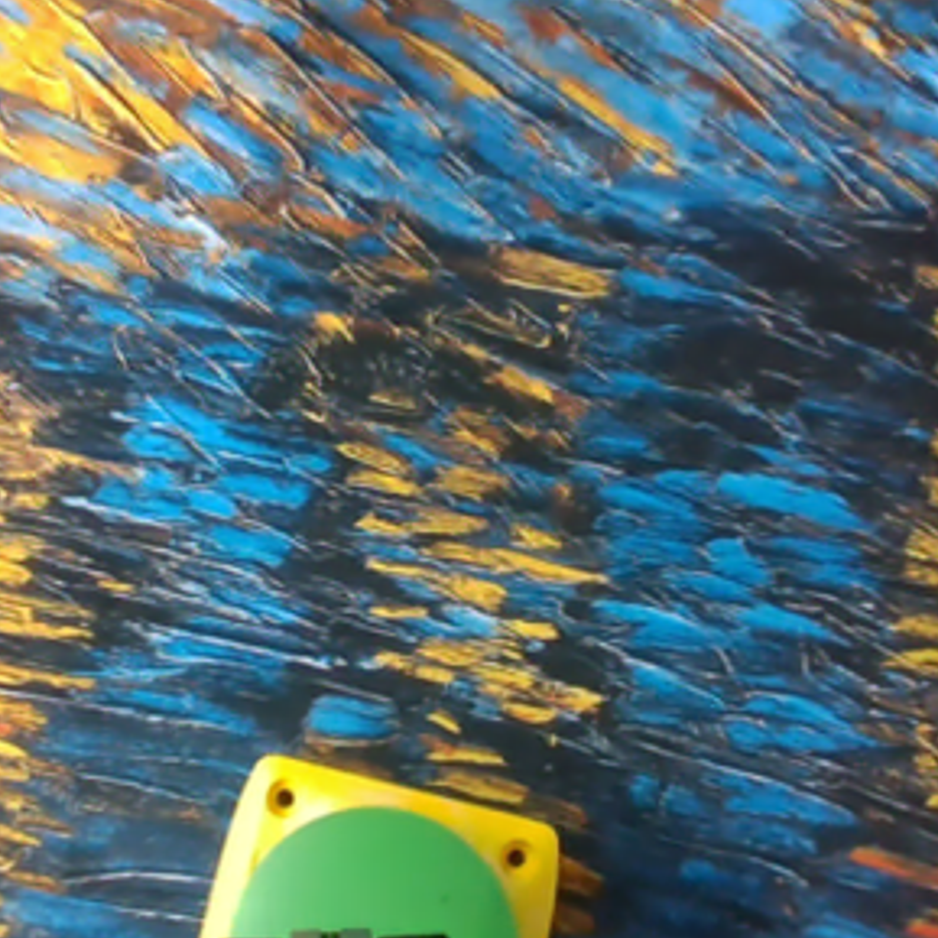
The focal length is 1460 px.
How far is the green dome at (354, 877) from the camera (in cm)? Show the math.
Physical span ≈ 5.1 cm
Opposite edges: (261, 867), (506, 894)
Span in pixels = √((506 − 261)² + (894 − 867)²) = 246 px
Distance = focal length × physical span ÷ span in pixels = 1460 × 5.1 ÷ 246 = 30.3 cm
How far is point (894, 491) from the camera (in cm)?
40.2
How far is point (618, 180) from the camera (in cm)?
41.5
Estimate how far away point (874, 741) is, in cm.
39.0
